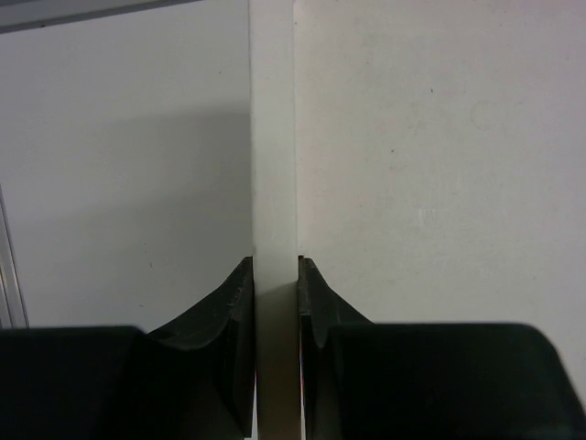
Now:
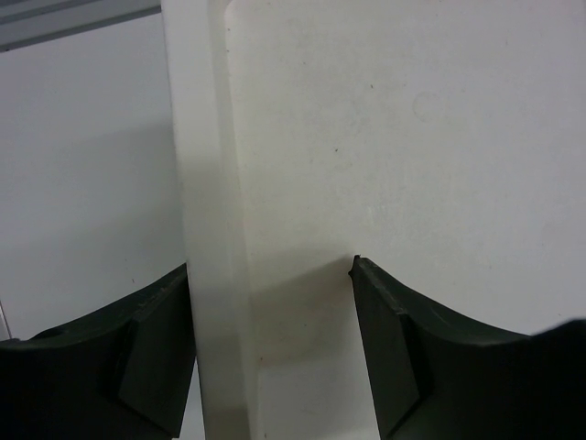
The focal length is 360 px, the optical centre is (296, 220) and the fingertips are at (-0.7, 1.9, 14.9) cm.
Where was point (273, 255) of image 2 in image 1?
[322, 250]
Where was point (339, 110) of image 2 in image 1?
[398, 111]
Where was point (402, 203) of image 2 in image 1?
[453, 209]
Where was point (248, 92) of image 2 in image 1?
[311, 85]
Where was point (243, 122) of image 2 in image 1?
[303, 115]
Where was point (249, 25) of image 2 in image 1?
[317, 19]
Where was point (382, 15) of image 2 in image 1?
[449, 20]
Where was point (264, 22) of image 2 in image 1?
[332, 17]
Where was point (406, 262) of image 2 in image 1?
[453, 268]
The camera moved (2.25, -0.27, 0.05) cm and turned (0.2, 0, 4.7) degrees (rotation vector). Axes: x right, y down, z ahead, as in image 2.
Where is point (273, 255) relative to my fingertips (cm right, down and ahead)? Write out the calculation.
Match in image 1: (322, 250)
Lens distortion: small
With the camera's turn undone = (322, 250) rotated by (-0.2, 0, -4.7) degrees = (324, 249)
Disparity in x = 324 - 273 = 51 px
Pixels from centre = 324 - 296 = 28 px
Depth = (focal length · move right - pixels from centre · move ahead) / disparity = (360 · 2.25 - 28 · 0.05) / 51 = (810 - 1.4) / 51 = 808.6 / 51 = 15.9 cm
Right of the camera = (x - centre x) · depth / focal length = (273 - 296) · 15.9 / 360 = -1.0 cm
Down from the camera = (y - centre y) · depth / focal length = (255 - 220) · 15.9 / 360 = 1.5 cm
Offset = (right, down, depth) - fingertips = (-1.0, 1.5, 15.9) - (-0.7, 1.9, 14.9) = (-0.3, -0.4, 1.0) cm
Between the fingers? maybe
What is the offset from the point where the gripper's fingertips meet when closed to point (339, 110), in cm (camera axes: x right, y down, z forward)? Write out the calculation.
Match in image 1: (398, 111)
Lens distortion: small
With the camera's turn undone = (398, 111) rotated by (-0.2, 0, -4.7) degrees = (389, 104)
Disparity in x = 389 - 339 = 50 px
Pixels from centre = 389 - 296 = 93 px
Depth = (focal length · move right - pixels from centre · move ahead) / disparity = (360 · 2.25 - 93 · 0.05) / 50 = (810 - 4.65) / 50 = 805.35 / 50 = 16.1 cm
Right of the camera = (x - centre x) · depth / focal length = (339 - 296) · 16.1 / 360 = 1.9 cm
Down from the camera = (y - centre y) · depth / focal length = (110 - 220) · 16.1 / 360 = -4.9 cm
Offset = (right, down, depth) - fingertips = (1.9, -4.9, 16.1) - (-0.7, 1.9, 14.9) = (2.6, -6.8, 1.2) cm
Between the fingers? no
